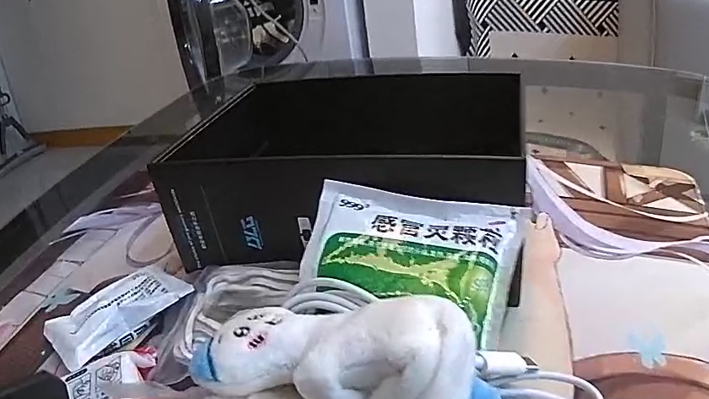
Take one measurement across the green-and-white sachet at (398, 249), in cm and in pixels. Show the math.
Actual span: about 7.9 cm
Edges: (314, 225), (509, 281)
Apparent span = sqrt((509 - 314)^2 + (281 - 225)^2) = 203 px
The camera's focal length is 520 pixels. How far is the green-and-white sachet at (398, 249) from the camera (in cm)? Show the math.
Depth = focal length * actual span / apparent span = 520 * 7.9 / 203 = 20.2 cm
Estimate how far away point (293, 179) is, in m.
0.220
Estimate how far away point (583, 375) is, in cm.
19.4
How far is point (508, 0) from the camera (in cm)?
147.9
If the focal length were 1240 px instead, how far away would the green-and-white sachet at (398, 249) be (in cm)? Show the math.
Depth = focal length * actual span / apparent span = 1240 * 7.9 / 203 = 48.3 cm
